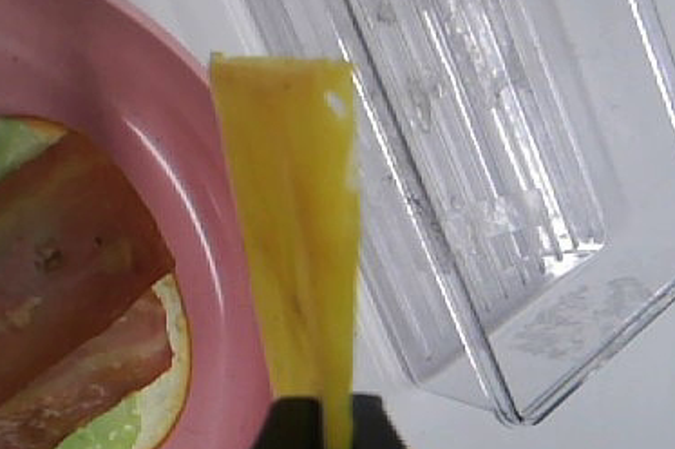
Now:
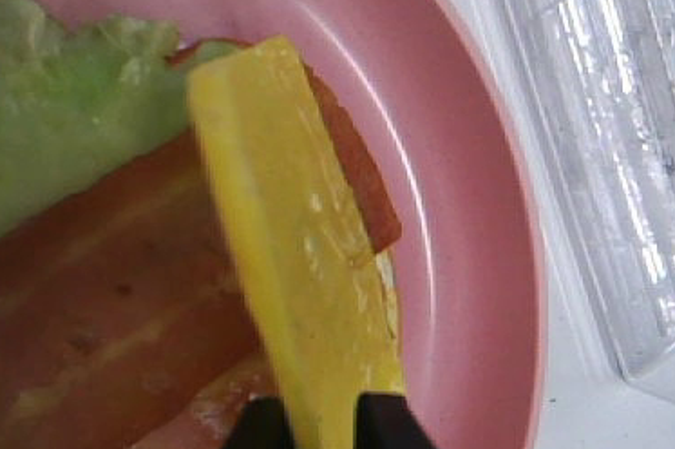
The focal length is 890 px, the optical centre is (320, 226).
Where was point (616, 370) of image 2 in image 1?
[407, 376]
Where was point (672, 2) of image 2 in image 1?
[435, 62]
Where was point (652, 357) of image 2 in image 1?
[441, 362]
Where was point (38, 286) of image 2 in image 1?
out of view
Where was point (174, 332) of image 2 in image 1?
out of view
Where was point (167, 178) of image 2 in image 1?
out of view
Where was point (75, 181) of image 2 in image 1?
out of view
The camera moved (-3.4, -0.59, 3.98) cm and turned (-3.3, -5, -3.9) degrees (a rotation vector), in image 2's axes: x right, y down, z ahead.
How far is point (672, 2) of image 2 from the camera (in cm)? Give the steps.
In image 1: (435, 62)
Lens distortion: small
Corrected for the turn = (435, 62) rotated by (3.3, 5, 3.9) degrees = (530, 16)
Parallax in x = 530 − 672 = -142 px
Pixels from centre = 530 − 320 = 210 px
Depth = (focal length × move right − pixels from centre × move ahead) / parallax = (890 × (-3.4) − 210 × 3.98) / (-142) = (-3026 − 835.8) / (-142) = -3861.8 / (-142) = 27.2 cm
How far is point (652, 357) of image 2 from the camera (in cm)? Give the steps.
In image 1: (441, 362)
Lens distortion: small
Corrected for the turn = (441, 362) rotated by (3.3, 5, 3.9) degrees = (512, 322)
Parallax in x = 512 − 652 = -140 px
Pixels from centre = 512 − 320 = 192 px
Depth = (focal length × move right − pixels from centre × move ahead) / parallax = (890 × (-3.4) − 192 × 3.98) / (-140) = (-3026 − 764.16) / (-140) = -3790.16 / (-140) = 27.1 cm
